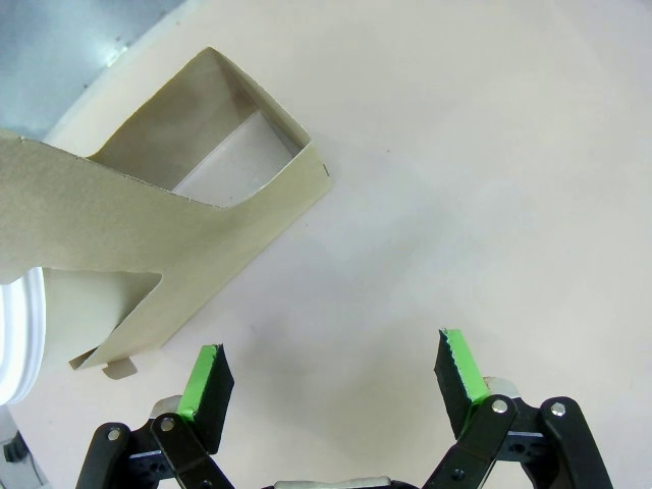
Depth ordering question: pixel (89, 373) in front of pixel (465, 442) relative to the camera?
no

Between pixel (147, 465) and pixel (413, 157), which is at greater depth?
pixel (413, 157)

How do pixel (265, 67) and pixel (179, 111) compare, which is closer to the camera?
pixel (179, 111)

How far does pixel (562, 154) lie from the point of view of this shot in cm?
22.4

